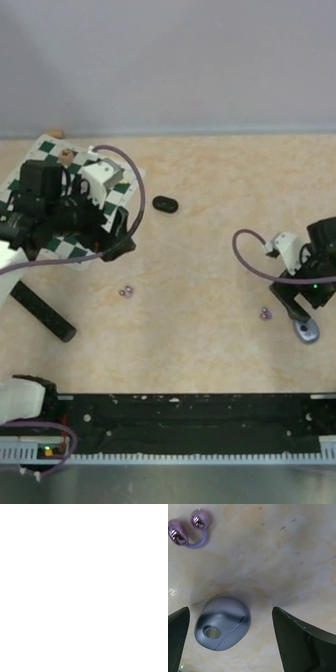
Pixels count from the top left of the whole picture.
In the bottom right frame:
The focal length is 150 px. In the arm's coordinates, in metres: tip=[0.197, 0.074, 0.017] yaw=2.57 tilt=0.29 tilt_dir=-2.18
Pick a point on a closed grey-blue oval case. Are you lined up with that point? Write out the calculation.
Closed grey-blue oval case: pixel (223, 623)
Going straight down, the gripper lands at: (230, 609)
Gap right in the image ≈ -0.006 m
Gap up in the image ≈ 0.001 m
Image right, in the arm's axes = (cos(yaw), sin(yaw)) = (cos(2.57), sin(2.57)) = (-0.841, 0.541)
Image up, in the arm's axes = (-sin(yaw), cos(yaw)) = (-0.541, -0.841)
Move = gap right × image right + gap up × image up = -0.006 × (-0.841, 0.541) + 0.001 × (-0.541, -0.841) = (0.005, -0.004) m
Goal = tip + move = (0.197, 0.074) + (0.005, -0.004) = (0.202, 0.070) m
Distance to move = √(0.005² + (-0.004)²) = 0.006 m
Lined up (within 0.02 m)? 0.006 < 0.02, so yes
